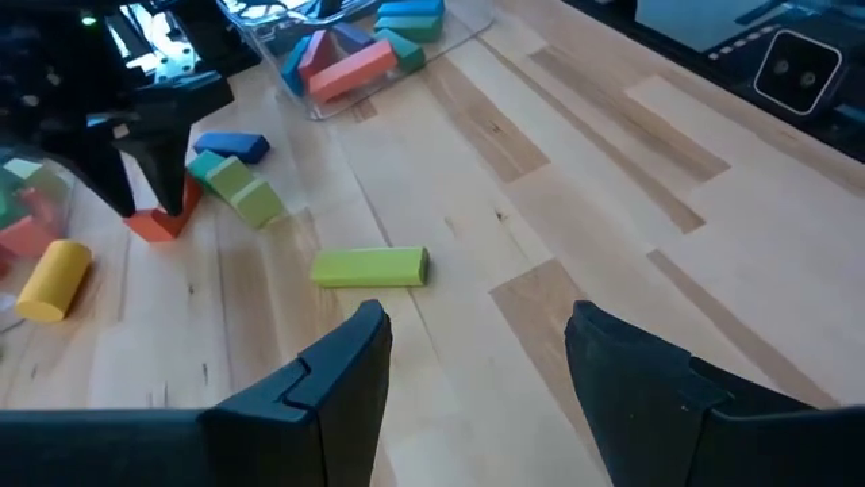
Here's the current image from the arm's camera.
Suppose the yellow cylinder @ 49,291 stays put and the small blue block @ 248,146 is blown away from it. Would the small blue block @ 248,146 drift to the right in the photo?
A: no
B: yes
B: yes
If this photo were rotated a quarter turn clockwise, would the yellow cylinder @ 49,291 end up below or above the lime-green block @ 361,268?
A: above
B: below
A: above
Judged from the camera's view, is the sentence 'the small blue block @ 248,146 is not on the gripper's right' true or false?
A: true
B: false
A: true
